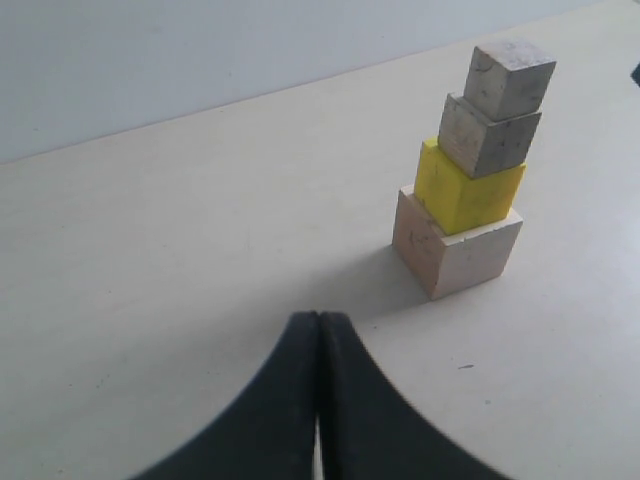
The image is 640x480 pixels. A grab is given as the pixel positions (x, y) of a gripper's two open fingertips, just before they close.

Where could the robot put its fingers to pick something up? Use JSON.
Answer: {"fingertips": [[452, 79], [543, 111]]}

